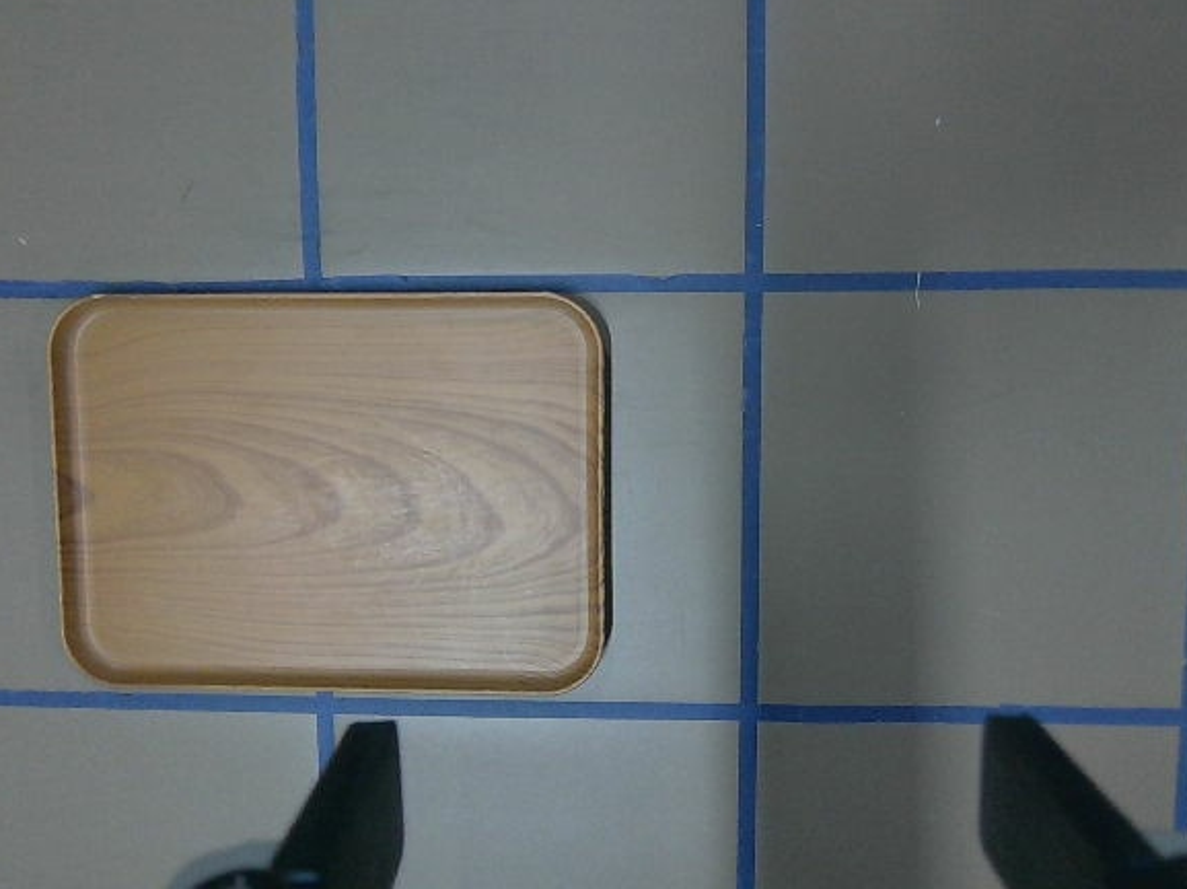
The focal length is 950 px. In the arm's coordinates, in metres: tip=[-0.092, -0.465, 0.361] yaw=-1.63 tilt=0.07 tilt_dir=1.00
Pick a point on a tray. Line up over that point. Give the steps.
Tray: at (319, 492)
Going straight down, the gripper lands at: (672, 453)
Error right in the image ~ -0.198 m
Error up in the image ~ -0.022 m
Image right, in the arm's axes = (cos(yaw), sin(yaw)) = (cos(-1.63), sin(-1.63)) = (-0.059, -0.998)
Image up, in the arm's axes = (-sin(yaw), cos(yaw)) = (0.998, -0.059)
Move = error right * image right + error up * image up = -0.198 * (-0.059, -0.998) + (-0.022) * (0.998, -0.059) = (-0.010, 0.199) m
Goal = tip + move = (-0.092, -0.465) + (-0.010, 0.199) = (-0.102, -0.266) m
Distance to move = sqrt((-0.010)**2 + 0.199**2) = 0.199 m
Lined up before moving (within 0.02 m)? 0.199 >= 0.02, so no
